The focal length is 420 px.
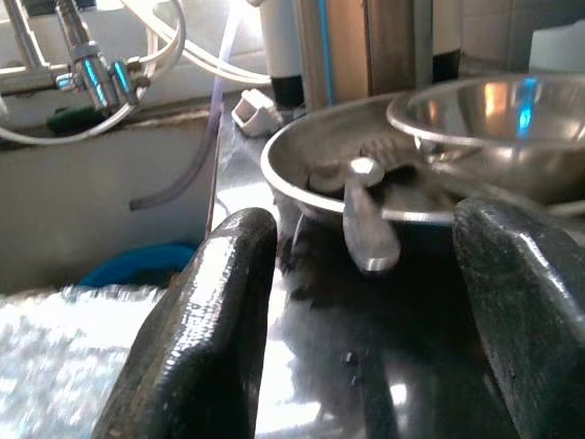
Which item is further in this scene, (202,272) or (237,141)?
(237,141)

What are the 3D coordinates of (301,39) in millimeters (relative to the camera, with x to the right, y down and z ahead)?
(7, -144, 331)

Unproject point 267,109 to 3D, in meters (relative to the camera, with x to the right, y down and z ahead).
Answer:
(-0.021, -0.093, 0.353)

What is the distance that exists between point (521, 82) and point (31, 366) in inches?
10.05

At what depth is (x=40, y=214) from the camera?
532mm

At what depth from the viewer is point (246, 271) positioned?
0.070m

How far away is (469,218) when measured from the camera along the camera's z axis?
0.088m

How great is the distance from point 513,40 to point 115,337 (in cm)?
61.7

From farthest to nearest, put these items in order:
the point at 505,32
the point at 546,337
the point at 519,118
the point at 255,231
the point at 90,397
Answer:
the point at 505,32 > the point at 519,118 > the point at 90,397 > the point at 255,231 > the point at 546,337

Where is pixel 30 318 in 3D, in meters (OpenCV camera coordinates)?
(-0.086, 0.033, 0.138)

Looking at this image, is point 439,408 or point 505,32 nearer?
point 439,408

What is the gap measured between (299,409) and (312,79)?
275 millimetres

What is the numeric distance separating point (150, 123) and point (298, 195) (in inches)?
14.99

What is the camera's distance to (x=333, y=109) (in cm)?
27.0

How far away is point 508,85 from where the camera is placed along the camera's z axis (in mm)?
229

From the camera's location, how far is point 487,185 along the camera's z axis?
17.5 cm

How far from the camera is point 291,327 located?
154mm

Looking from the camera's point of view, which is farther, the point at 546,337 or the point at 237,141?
the point at 237,141

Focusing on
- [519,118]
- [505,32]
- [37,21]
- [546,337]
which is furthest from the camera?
[505,32]

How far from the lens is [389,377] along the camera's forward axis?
0.129 metres

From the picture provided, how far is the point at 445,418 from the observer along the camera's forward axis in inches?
4.53

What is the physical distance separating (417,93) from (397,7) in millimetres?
116

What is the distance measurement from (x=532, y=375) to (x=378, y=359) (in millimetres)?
75
